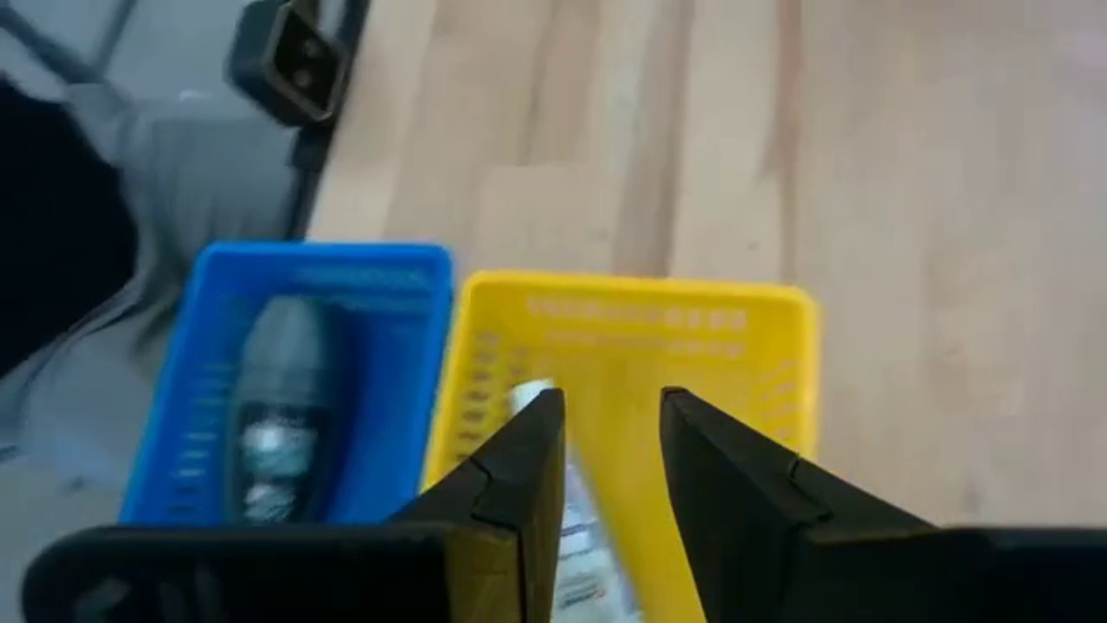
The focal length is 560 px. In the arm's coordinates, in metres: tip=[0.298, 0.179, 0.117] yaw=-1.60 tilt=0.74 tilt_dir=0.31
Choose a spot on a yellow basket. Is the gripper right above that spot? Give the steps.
Yellow basket: pixel (620, 336)
Spot straight below the gripper: (673, 460)
Gap right in the picture ≈ -0.013 m
Gap up in the picture ≈ 0.043 m
Picture right, in the arm's axes = (cos(yaw), sin(yaw)) = (cos(-1.60), sin(-1.60)) = (-0.029, -1.000)
Picture up, in the arm's axes = (-sin(yaw), cos(yaw)) = (1.000, -0.029)
Move = gap right × picture right + gap up × picture up = -0.013 × (-0.029, -1.000) + 0.043 × (1.000, -0.029) = (0.043, 0.012) m
Goal = tip + move = (0.298, 0.179) + (0.043, 0.012) = (0.341, 0.191) m
Length of the move = √(0.043² + 0.012²) = 0.045 m
Lined up (within 0.02 m)? 0.045 ≥ 0.02, so no
